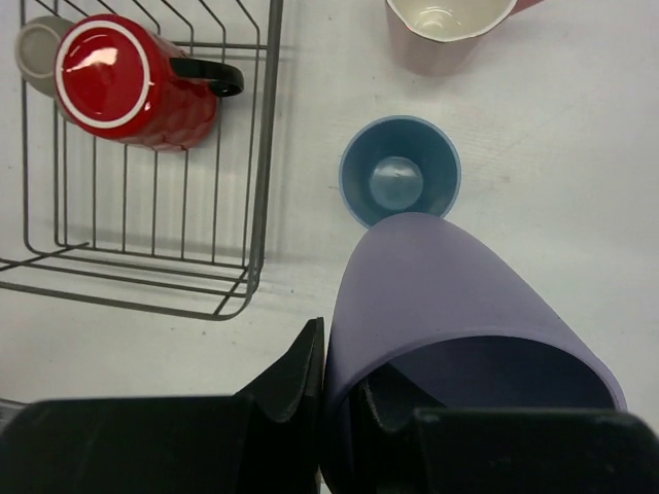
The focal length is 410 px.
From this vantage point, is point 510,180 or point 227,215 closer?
point 510,180

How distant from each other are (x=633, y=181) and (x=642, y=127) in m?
0.045

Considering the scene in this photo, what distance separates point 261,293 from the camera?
39.5 centimetres

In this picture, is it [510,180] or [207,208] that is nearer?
[510,180]

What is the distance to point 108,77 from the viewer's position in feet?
0.884

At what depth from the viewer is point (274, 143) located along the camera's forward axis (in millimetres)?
369

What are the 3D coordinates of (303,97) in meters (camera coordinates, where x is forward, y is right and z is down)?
(0.359, -0.031, -0.139)

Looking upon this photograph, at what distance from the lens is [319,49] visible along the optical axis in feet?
1.153

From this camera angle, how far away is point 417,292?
0.318 feet

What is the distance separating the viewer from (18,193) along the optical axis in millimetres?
410

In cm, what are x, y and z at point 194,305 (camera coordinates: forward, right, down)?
(40.6, -14.4, 5.2)

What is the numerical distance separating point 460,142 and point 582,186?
4.35 inches

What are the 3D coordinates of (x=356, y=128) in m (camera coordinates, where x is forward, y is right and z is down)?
(0.358, 0.017, -0.111)

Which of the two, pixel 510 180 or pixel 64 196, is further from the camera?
pixel 64 196

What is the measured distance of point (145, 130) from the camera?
28.5cm

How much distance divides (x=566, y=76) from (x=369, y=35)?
0.554 ft

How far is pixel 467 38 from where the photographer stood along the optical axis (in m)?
0.240

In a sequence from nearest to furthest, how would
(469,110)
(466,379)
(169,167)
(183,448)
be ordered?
(183,448) < (466,379) < (469,110) < (169,167)

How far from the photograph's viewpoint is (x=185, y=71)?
0.909 ft

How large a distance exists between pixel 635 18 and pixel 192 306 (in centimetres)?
46.3

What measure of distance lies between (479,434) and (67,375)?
0.521 meters

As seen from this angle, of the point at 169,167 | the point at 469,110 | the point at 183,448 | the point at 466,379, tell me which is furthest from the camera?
the point at 169,167

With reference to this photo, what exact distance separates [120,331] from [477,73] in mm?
425
